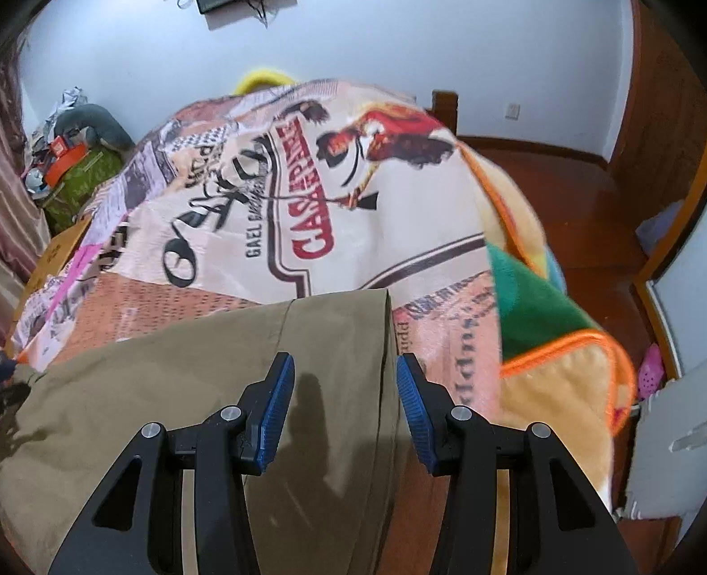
point column 174, row 315/point column 329, row 385 closer to camera = point column 329, row 385
point column 151, row 279 or point column 493, row 83 nearer camera = point column 151, row 279
point column 464, row 241 distance from viewpoint = 18.5 cm
point column 461, row 192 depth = 20.6 cm
distance between point column 432, row 466 and point column 329, row 385 = 8.0 cm
